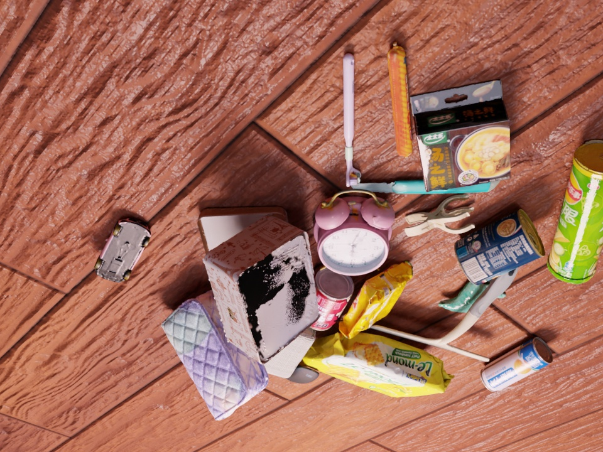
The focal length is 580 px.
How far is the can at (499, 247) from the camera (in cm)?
84.7
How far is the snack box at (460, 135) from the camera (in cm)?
73.1
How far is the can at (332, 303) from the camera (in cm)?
93.7
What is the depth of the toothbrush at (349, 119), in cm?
72.8
